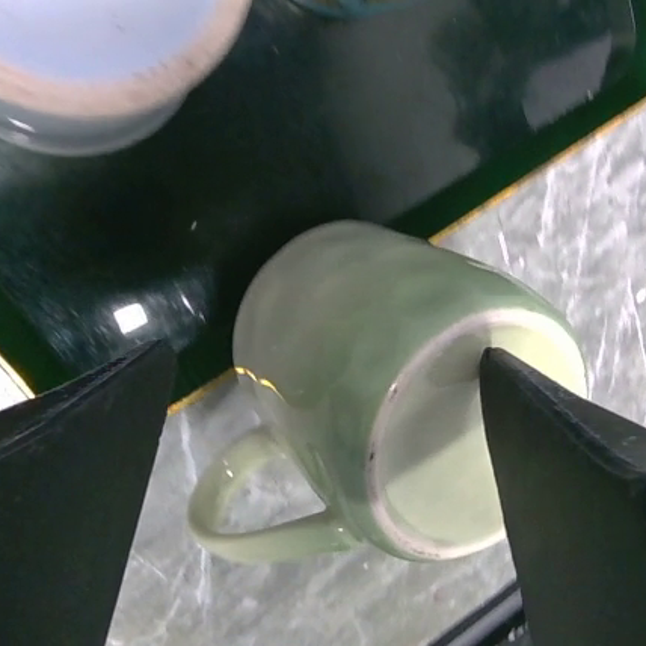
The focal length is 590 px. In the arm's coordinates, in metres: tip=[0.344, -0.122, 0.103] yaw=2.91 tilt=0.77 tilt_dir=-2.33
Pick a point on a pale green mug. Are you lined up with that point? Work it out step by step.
Pale green mug: pixel (367, 325)
Going straight down, the gripper lands at: (323, 357)
Offset right in the picture ~ 0.008 m
Offset up in the picture ~ 0.010 m
Picture right, in the arm's axes = (cos(yaw), sin(yaw)) = (cos(2.91), sin(2.91)) = (-0.973, 0.230)
Picture up, in the arm's axes = (-sin(yaw), cos(yaw)) = (-0.230, -0.973)
Move = offset right * picture right + offset up * picture up = 0.008 * (-0.973, 0.230) + 0.010 * (-0.230, -0.973) = (-0.010, -0.008) m
Target = tip + move = (0.344, -0.122) + (-0.010, -0.008) = (0.334, -0.130) m
Distance to move = sqrt((-0.010)**2 + (-0.008)**2) = 0.013 m
Lined up (within 0.02 m)? 0.013 < 0.02, so yes
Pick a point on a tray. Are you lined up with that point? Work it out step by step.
Tray: pixel (403, 118)
Going straight down, the gripper lands at: (323, 357)
Offset right in the picture ~ 0.074 m
Offset up in the picture ~ 0.064 m
Picture right, in the arm's axes = (cos(yaw), sin(yaw)) = (cos(2.91), sin(2.91)) = (-0.973, 0.230)
Picture up, in the arm's axes = (-sin(yaw), cos(yaw)) = (-0.230, -0.973)
Move = offset right * picture right + offset up * picture up = 0.074 * (-0.973, 0.230) + 0.064 * (-0.230, -0.973) = (-0.087, -0.045) m
Target = tip + move = (0.344, -0.122) + (-0.087, -0.045) = (0.257, -0.167) m
Distance to move = sqrt((-0.087)**2 + (-0.045)**2) = 0.098 m
Lined up (within 0.02 m)? 0.098 >= 0.02, so no
